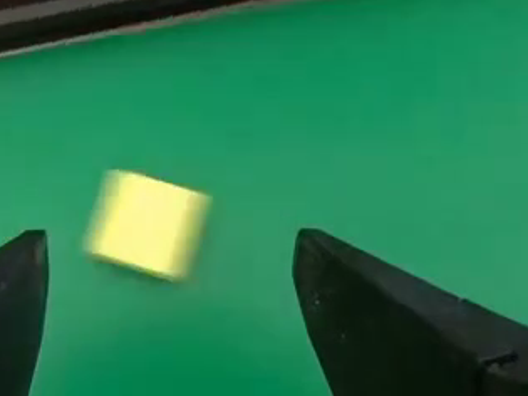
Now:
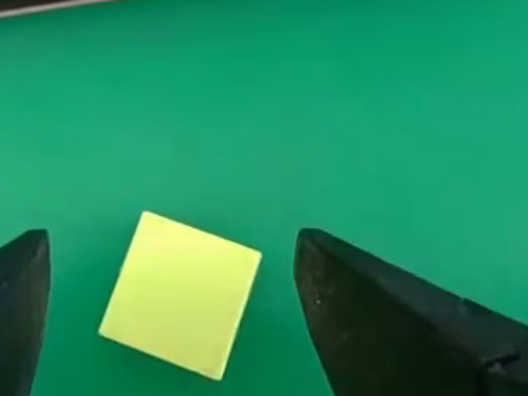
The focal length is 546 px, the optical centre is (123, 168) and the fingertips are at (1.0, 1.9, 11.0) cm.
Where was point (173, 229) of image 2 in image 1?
[144, 183]
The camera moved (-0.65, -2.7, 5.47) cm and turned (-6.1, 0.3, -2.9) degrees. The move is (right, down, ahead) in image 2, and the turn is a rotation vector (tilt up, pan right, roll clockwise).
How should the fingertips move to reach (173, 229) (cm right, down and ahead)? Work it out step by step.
In image 1: (144, 183)
Lens distortion: small
Without the rotation = (144, 183) rotated by (6.1, -0.3, 2.9) degrees = (142, 126)
Parallax in y = 126 - 229 = -103 px
Pixels from centre = 126 - 168 = -42 px
Depth = (focal length * move down - pixels from centre * move ahead) / parallax = (546 * (-2.7) - (-42) * 5.47) / (-103) = (-1474.2 - (-229.74)) / (-103) = -1244.46 / (-103) = 12.1 cm
Right of the camera = (x - centre x) * depth / focal length = (173 - 123) * 12.1 / 546 = 1.1 cm
Down from the camera = (y - centre y) * depth / focal length = (229 - 168) * 12.1 / 546 = 1.4 cm
From the fingertips = (right, down, depth) - fingertips = (1.1, 1.4, 12.1) - (1.0, 1.9, 11.0) = (0.1, -0.5, 1.1) cm
Would closing now pinch that exact spot? maybe
